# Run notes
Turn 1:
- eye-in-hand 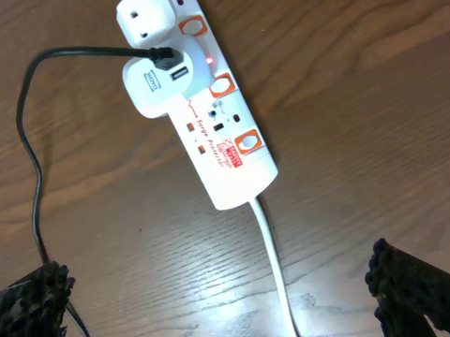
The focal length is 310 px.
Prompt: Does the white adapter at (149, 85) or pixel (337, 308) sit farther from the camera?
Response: pixel (337, 308)

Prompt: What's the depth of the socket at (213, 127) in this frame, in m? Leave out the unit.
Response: 0.266

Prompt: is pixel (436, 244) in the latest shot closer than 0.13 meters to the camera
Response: no

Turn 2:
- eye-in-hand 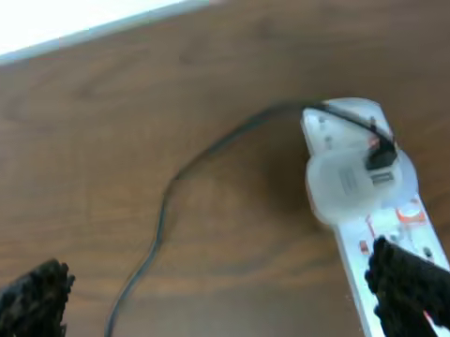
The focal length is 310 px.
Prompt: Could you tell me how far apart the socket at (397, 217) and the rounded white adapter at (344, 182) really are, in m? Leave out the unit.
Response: 0.056

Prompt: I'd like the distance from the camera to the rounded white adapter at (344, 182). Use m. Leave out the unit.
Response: 0.213

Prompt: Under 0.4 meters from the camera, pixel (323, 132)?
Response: yes

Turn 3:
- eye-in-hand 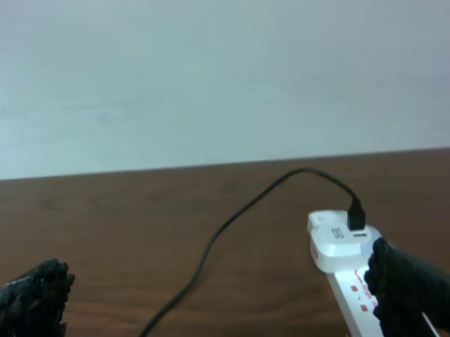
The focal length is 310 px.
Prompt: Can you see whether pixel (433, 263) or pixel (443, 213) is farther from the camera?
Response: pixel (443, 213)

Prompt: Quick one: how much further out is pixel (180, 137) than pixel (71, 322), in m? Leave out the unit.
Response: 0.275

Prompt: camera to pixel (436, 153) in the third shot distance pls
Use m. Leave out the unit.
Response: 0.608

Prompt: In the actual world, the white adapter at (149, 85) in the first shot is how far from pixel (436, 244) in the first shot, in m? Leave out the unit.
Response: 0.296

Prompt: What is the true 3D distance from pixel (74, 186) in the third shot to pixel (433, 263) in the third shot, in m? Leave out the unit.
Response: 0.588

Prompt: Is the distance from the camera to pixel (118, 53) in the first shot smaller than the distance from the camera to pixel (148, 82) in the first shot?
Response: yes

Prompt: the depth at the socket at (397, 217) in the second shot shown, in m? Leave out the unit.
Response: 0.231

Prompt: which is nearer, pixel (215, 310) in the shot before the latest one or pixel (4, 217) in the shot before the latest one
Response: pixel (215, 310) in the shot before the latest one

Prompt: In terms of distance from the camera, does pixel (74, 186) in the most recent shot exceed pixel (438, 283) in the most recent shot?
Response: yes

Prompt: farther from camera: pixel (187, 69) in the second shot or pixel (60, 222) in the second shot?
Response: pixel (187, 69) in the second shot

